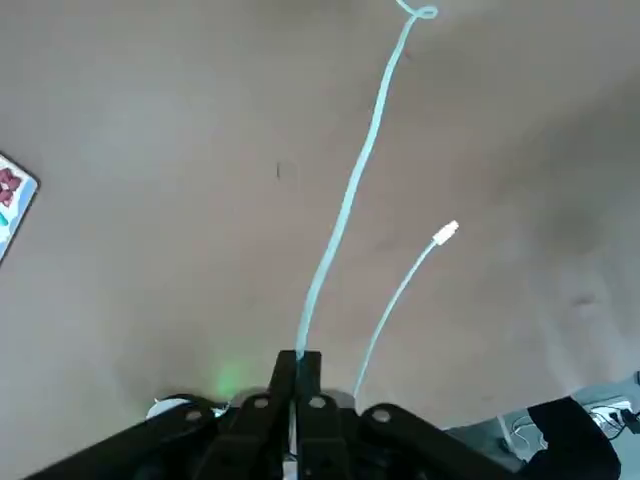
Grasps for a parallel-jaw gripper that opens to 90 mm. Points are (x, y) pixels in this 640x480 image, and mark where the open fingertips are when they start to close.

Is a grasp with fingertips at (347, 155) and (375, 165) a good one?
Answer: Yes

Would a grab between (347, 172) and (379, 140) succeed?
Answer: No

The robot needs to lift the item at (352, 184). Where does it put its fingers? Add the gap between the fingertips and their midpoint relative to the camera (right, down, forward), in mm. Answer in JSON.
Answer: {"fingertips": [[348, 159], [372, 167]], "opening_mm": 32, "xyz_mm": [49, -102, 484]}

